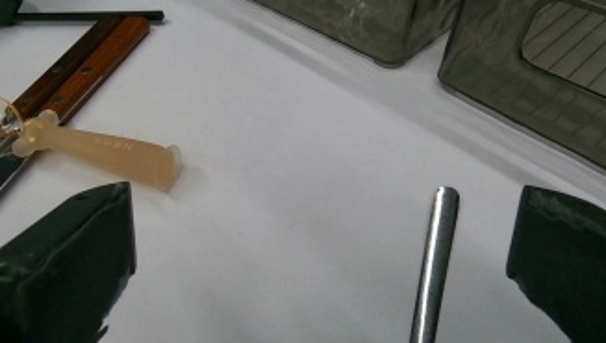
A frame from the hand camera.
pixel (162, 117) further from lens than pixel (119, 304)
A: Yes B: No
A: Yes
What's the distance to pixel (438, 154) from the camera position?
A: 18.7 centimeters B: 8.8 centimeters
A: 18.7 centimeters
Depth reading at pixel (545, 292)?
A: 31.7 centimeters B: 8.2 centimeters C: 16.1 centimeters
B: 8.2 centimeters
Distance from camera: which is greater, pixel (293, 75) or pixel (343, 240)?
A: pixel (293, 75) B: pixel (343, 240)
A: pixel (293, 75)
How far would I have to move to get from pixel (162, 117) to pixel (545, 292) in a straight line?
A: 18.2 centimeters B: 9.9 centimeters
A: 18.2 centimeters
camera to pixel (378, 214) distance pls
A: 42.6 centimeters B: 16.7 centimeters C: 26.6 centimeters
B: 16.7 centimeters
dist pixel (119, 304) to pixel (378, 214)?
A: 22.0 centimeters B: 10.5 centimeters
B: 10.5 centimeters
